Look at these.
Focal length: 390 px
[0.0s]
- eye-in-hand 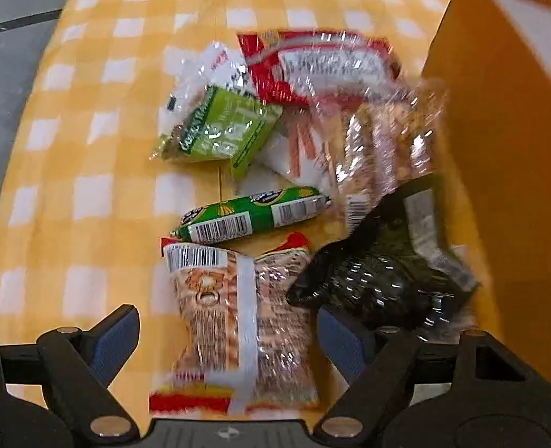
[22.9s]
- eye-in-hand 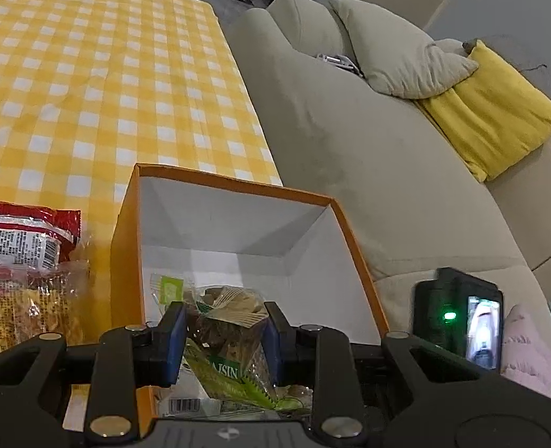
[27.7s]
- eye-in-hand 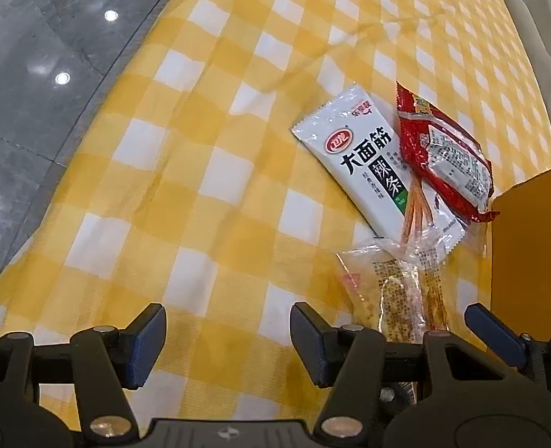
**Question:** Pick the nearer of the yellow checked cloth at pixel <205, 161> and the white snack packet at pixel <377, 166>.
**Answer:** The yellow checked cloth

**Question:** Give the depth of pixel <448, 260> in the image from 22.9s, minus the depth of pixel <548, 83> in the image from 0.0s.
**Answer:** 54 centimeters

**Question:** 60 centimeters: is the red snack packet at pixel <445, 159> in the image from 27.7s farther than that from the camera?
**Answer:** No

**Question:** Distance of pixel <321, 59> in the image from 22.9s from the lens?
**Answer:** 108 centimeters

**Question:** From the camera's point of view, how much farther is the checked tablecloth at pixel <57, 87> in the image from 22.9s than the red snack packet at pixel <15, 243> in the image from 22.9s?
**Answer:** 21 centimeters

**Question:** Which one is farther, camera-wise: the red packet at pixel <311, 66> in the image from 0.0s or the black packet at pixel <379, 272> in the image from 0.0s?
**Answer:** The red packet

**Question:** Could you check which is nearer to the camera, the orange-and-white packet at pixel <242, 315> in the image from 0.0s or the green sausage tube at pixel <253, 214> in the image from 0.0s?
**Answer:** The orange-and-white packet

